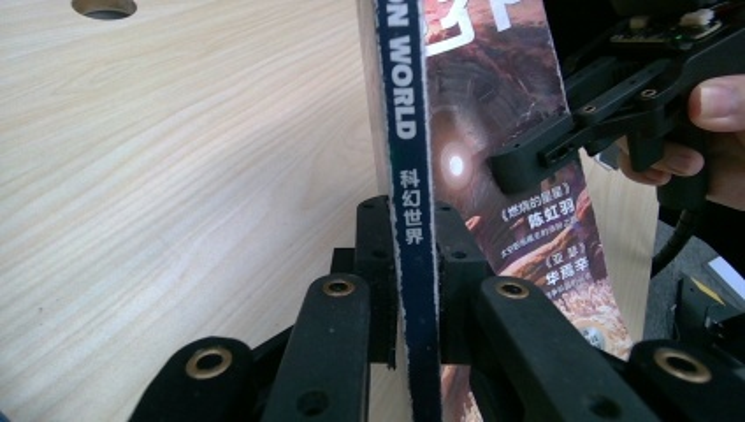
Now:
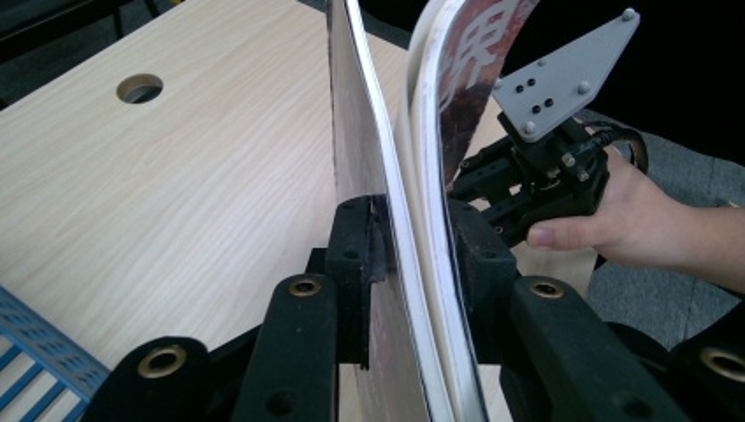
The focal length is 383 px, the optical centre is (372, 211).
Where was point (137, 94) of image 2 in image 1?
[100, 14]
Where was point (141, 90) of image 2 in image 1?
[106, 12]
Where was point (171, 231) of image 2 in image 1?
[107, 166]
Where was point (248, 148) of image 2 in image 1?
[234, 92]
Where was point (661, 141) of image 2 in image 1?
hidden
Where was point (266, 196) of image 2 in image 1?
[249, 147]
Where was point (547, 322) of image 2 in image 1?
on the gripper
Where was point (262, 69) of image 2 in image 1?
[264, 20]
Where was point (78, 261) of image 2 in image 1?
out of view
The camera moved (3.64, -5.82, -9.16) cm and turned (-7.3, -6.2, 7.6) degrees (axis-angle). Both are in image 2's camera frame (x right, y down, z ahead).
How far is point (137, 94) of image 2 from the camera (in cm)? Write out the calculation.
Same point in image 1: (100, 14)
Lens distortion: small
Corrected for the turn = (100, 14) rotated by (7.3, 6.2, -7.6) degrees = (116, 2)
Parallax in y = 2 - 94 = -92 px
Pixels from centre = 2 - 211 = -209 px
Depth = (focal length × move down - pixels from centre × move ahead) / parallax = (383 × (-5.82) - (-209) × (-9.16)) / (-92) = (-2229.06 - 1914.44) / (-92) = -4143.5 / (-92) = 45.0 cm
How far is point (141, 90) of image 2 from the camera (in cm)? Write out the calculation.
Same point in image 1: (106, 12)
Lens distortion: small
Corrected for the turn = (106, 12) rotated by (7.3, 6.2, -7.6) degrees = (121, -2)
Parallax in y = -2 - 90 = -92 px
Pixels from centre = -2 - 211 = -213 px
Depth = (focal length × move down - pixels from centre × move ahead) / parallax = (383 × (-5.82) - (-213) × (-9.16)) / (-92) = (-2229.06 - 1951.08) / (-92) = -4180.14 / (-92) = 45.4 cm
